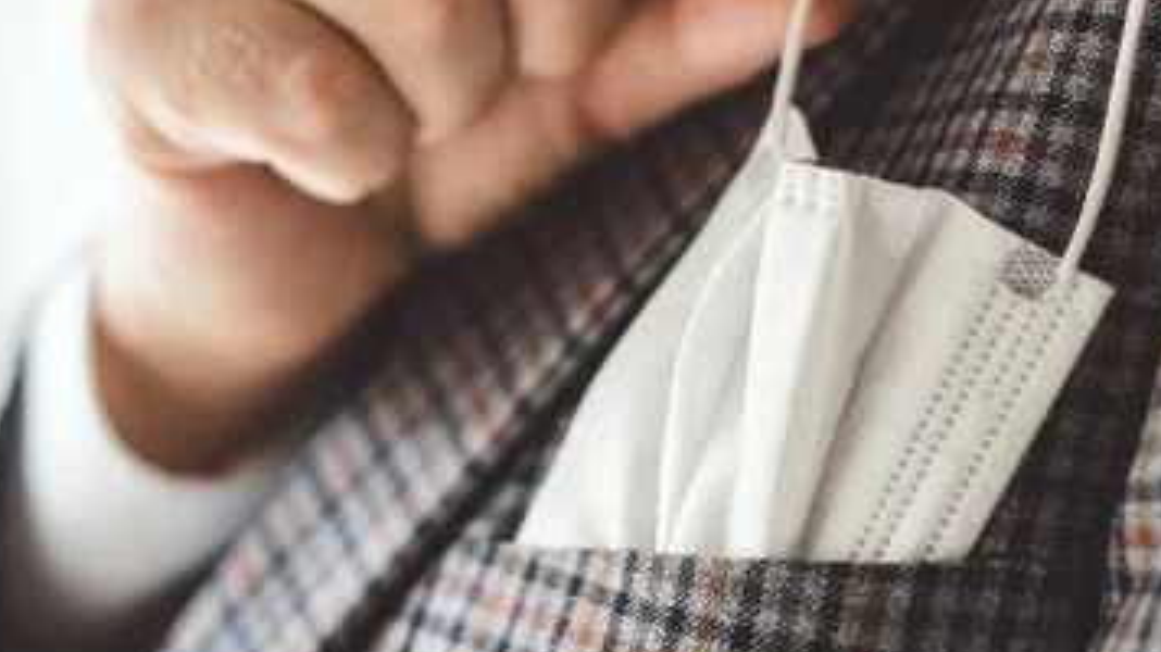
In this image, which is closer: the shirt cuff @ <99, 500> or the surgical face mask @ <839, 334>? The surgical face mask
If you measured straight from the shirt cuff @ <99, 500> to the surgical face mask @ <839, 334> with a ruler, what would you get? 17 centimetres
